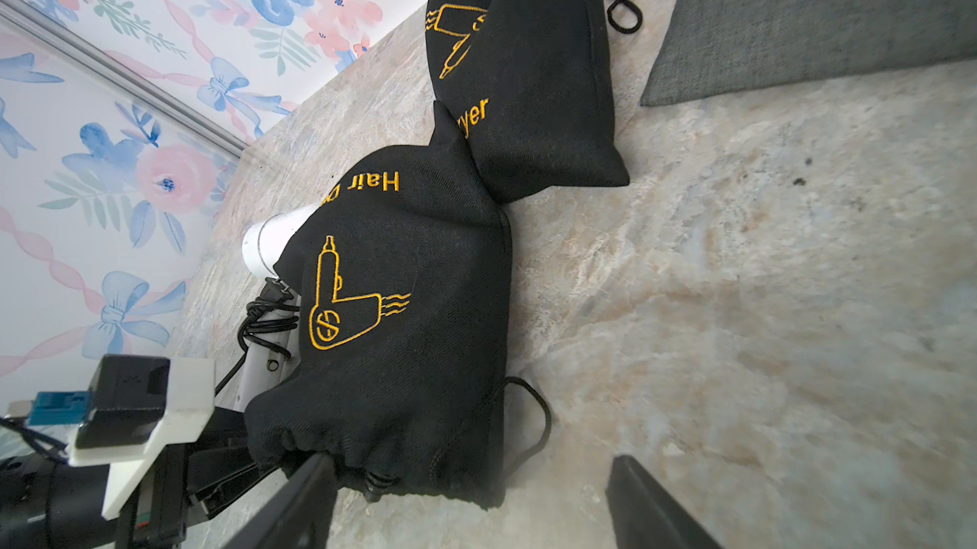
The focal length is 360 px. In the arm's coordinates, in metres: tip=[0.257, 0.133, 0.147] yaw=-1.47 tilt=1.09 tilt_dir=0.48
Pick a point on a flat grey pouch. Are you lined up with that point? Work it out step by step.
Flat grey pouch: pixel (850, 12)
Going straight down, the gripper lands at: (628, 481)
Error right in the image ≈ 0.163 m
Error up in the image ≈ 0.206 m
Image right, in the arm's axes = (cos(yaw), sin(yaw)) = (cos(-1.47), sin(-1.47)) = (0.101, -0.995)
Image up, in the arm's axes = (-sin(yaw), cos(yaw)) = (0.995, 0.101)
Move = error right · image right + error up · image up = 0.163 · (0.101, -0.995) + 0.206 · (0.995, 0.101) = (0.221, -0.141) m
New position = tip + move = (0.257, 0.133) + (0.221, -0.141) = (0.478, -0.008) m
Length of the move = √(0.221² + (-0.141)²) = 0.262 m
Lined up (within 0.02 m)? 0.262 ≥ 0.02, so no
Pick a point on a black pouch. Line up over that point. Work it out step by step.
Black pouch: pixel (401, 307)
Going straight down, the gripper lands at: (628, 481)
Error right in the image ≈ -0.099 m
Error up in the image ≈ 0.087 m
Image right, in the arm's axes = (cos(yaw), sin(yaw)) = (cos(-1.47), sin(-1.47)) = (0.101, -0.995)
Image up, in the arm's axes = (-sin(yaw), cos(yaw)) = (0.995, 0.101)
Move = error right · image right + error up · image up = -0.099 · (0.101, -0.995) + 0.087 · (0.995, 0.101) = (0.077, 0.107) m
New position = tip + move = (0.257, 0.133) + (0.077, 0.107) = (0.334, 0.240) m
Length of the move = √(0.077² + 0.107²) = 0.132 m
Lined up before the move (within 0.02 m)? 0.132 ≥ 0.02, so no
